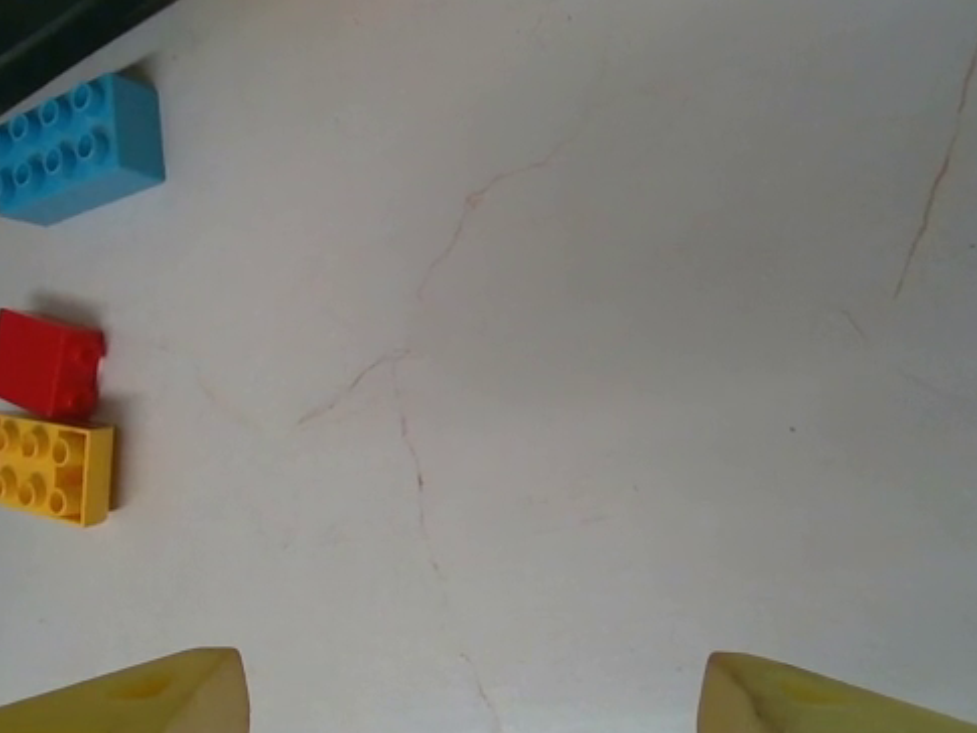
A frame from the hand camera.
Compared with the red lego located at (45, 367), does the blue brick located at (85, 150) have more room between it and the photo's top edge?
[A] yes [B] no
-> B
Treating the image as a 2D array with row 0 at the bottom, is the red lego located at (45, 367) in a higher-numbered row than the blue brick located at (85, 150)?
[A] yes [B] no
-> B
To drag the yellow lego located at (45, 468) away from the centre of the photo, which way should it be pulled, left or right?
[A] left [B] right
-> A
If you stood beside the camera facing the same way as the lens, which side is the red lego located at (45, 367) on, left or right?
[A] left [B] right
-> A
